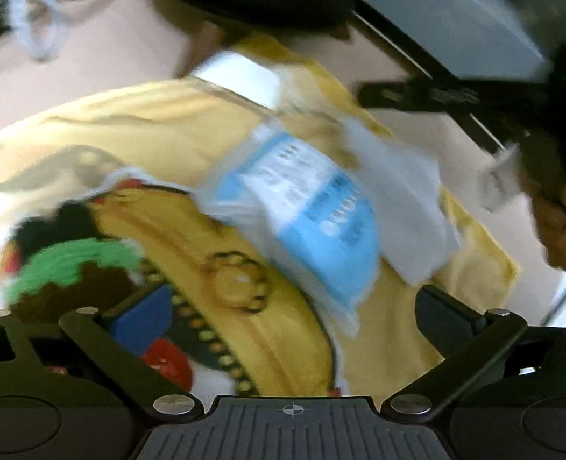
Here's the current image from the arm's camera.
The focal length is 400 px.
Q1. What's the length of the vector from the white wipe @ [404, 185] to the blue wipe packet @ [318, 212] in cm? Round it.
A1. about 9 cm

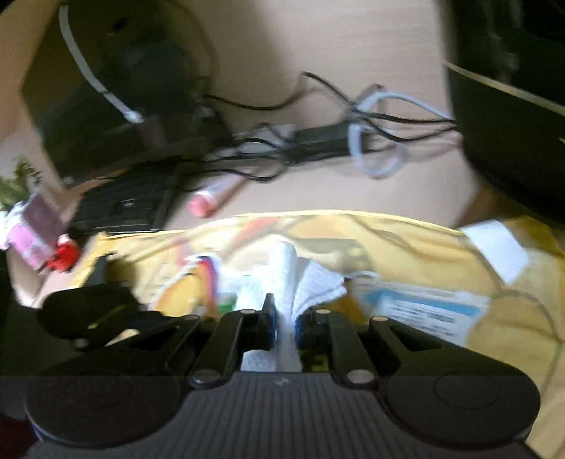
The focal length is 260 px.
Q2. What's the length of the vector from pixel [141, 126] to the keyboard @ [124, 204] in cm? Round it.
A2. about 16 cm

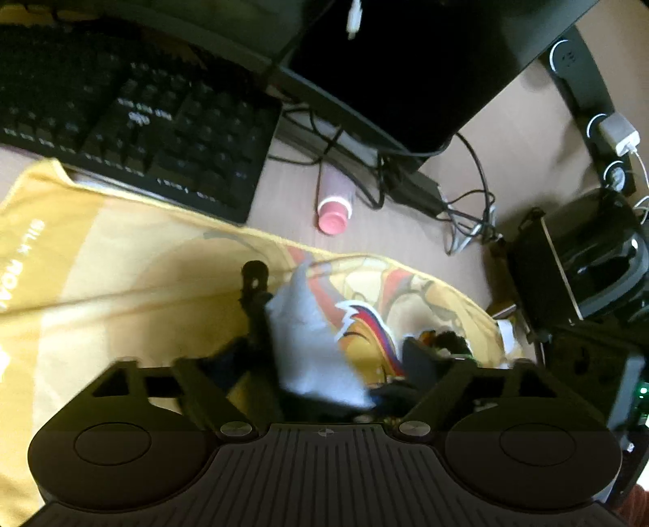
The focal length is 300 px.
Q3. What's the length of the vector from the yellow printed mat @ [122, 264] to the black keyboard @ [142, 134] in cm? Round it.
A3. about 10 cm

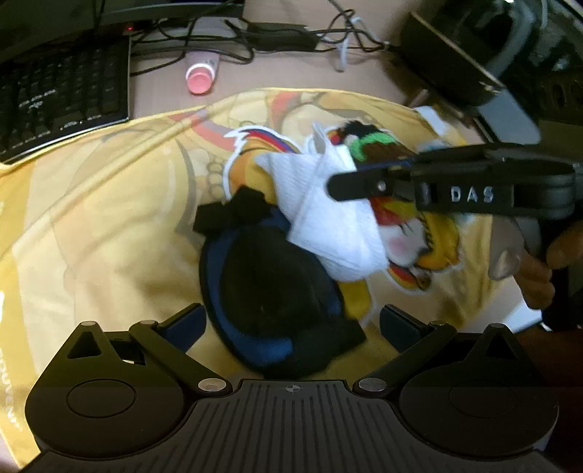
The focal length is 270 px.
Q4. What's the length of the vector from pixel [407, 96] to the white tissue @ [328, 215] in cm? Round it.
A4. about 39 cm

